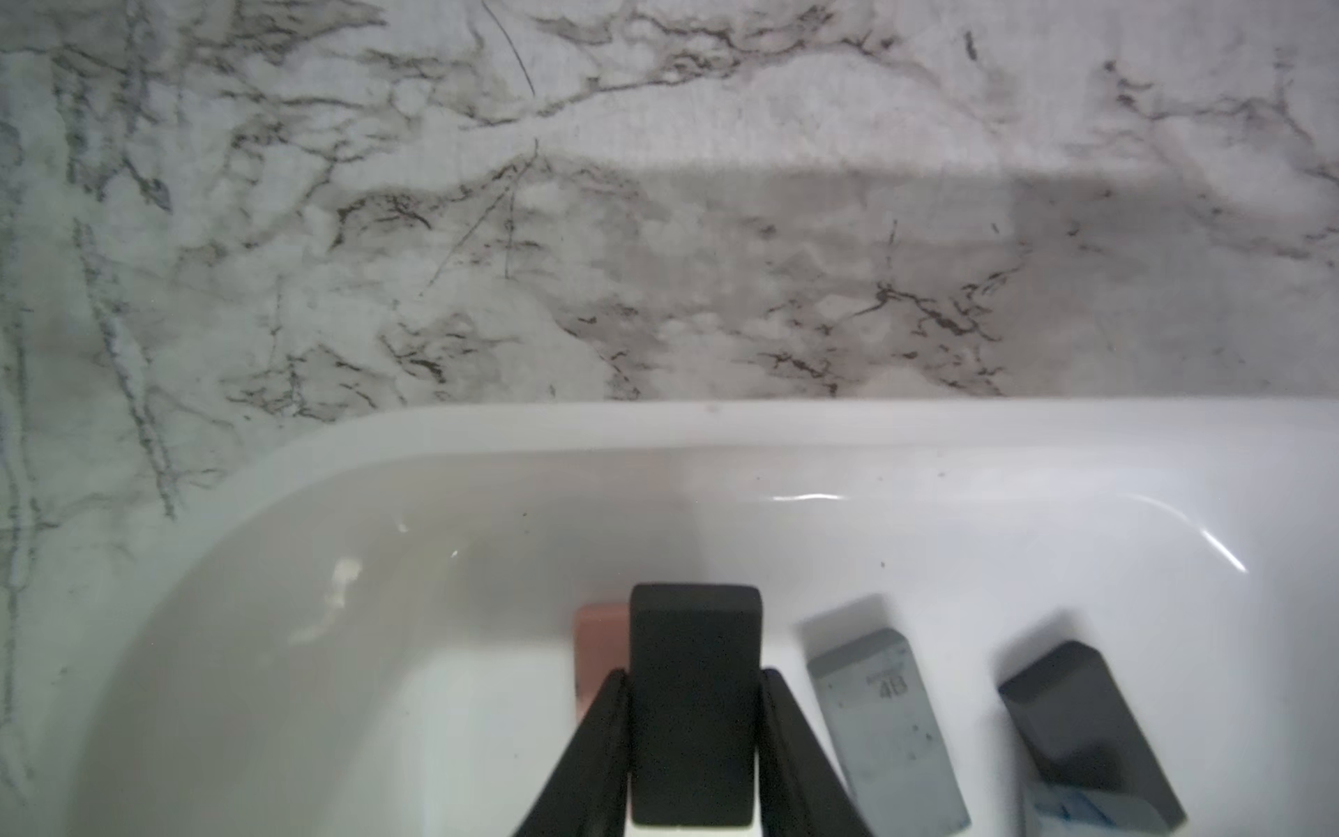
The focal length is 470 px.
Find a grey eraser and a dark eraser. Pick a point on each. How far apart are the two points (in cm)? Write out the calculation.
Grey eraser: pixel (1048, 800), depth ≈ 11.1 cm
Dark eraser: pixel (1067, 707), depth ≈ 11.0 cm
Difference in the image plane ≈ 2.1 cm
Depth difference = 11.1 − 11.0 = 0.1 cm
Distance = √(difference in the image plane² + depth difference²) = √(2.1² + 0.1²) = 2.1 cm
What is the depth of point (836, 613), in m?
0.11
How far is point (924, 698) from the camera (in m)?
0.11
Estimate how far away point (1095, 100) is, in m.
0.12
